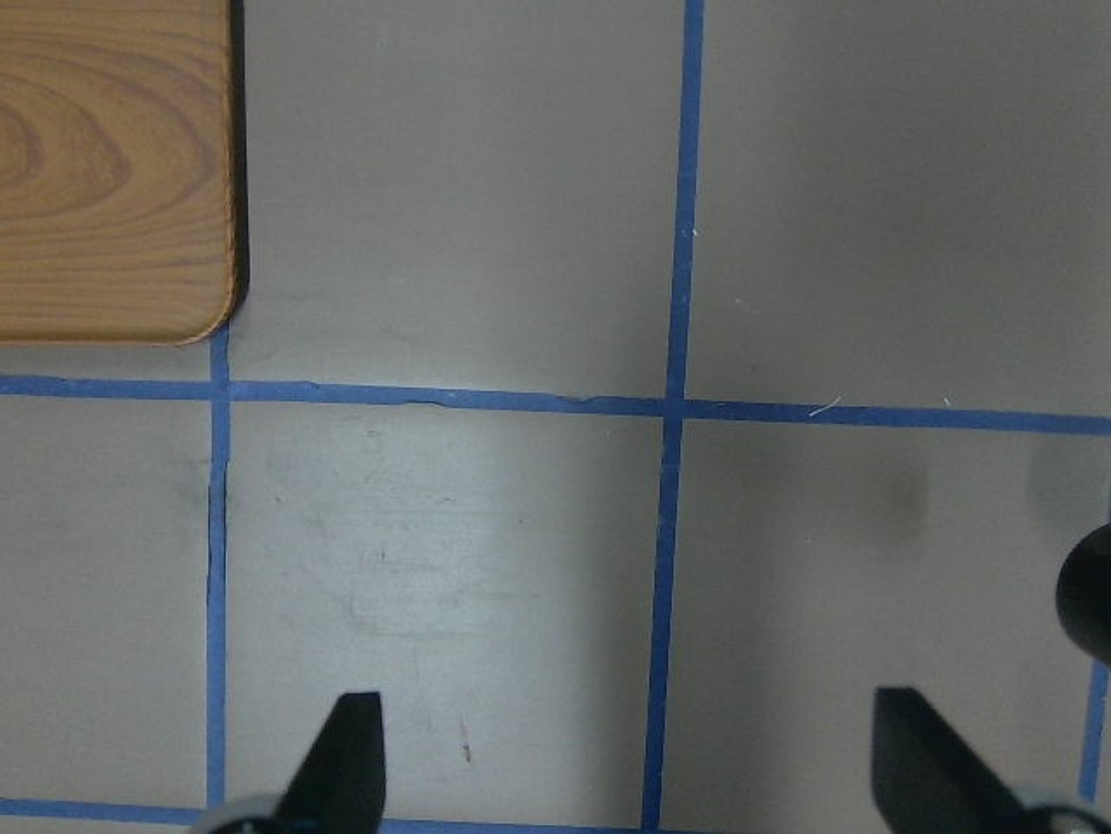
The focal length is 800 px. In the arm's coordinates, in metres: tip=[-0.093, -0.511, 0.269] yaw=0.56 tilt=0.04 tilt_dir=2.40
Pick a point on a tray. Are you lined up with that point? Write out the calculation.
Tray: at (106, 158)
Where the gripper would land: (589, 493)
Gap right in the picture ≈ -0.249 m
Gap up in the picture ≈ 0.177 m
Picture right, in the arm's axes = (cos(yaw), sin(yaw)) = (cos(0.56), sin(0.56)) = (0.847, 0.531)
Picture up, in the arm's axes = (-sin(yaw), cos(yaw)) = (-0.531, 0.847)
Move = gap right × picture right + gap up × picture up = -0.249 × (0.847, 0.531) + 0.177 × (-0.531, 0.847) = (-0.305, 0.018) m
Target = tip + move = (-0.093, -0.511) + (-0.305, 0.018) = (-0.398, -0.493) m
Distance to move = √((-0.305)² + 0.018²) = 0.306 m
Lined up (within 0.02 m)? 0.306 ≥ 0.02, so no
